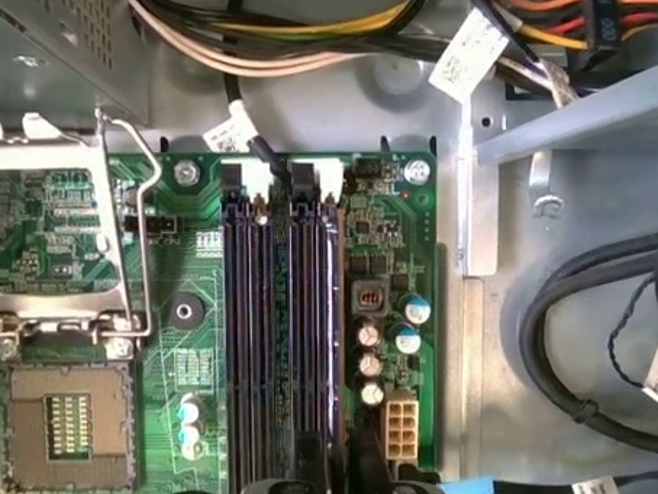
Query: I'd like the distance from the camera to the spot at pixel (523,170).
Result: I'd estimate 19.8 cm.
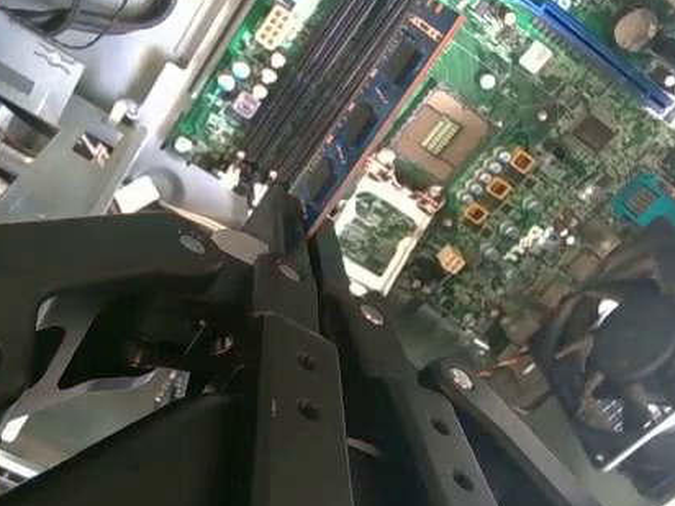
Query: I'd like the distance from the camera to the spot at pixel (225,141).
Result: I'd estimate 34.0 cm.
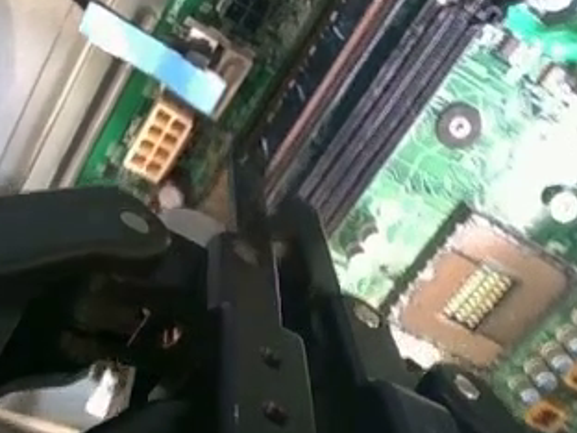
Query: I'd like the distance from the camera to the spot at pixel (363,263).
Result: I'd estimate 21.0 cm.
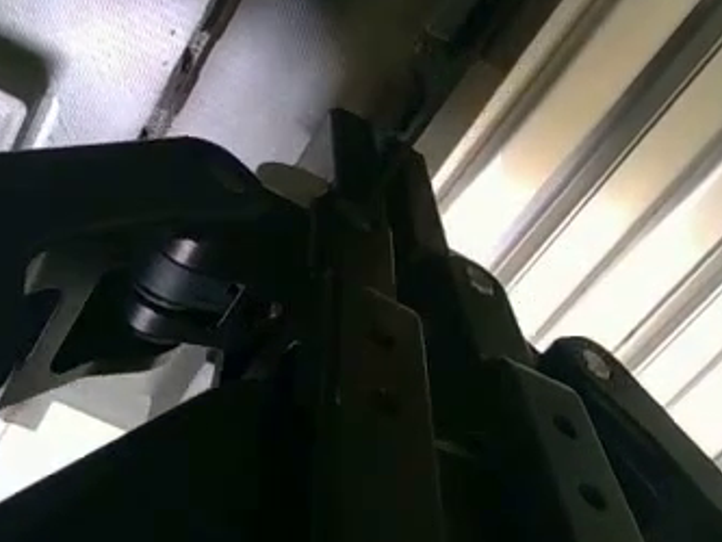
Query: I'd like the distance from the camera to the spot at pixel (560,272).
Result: I'd estimate 18.8 cm.
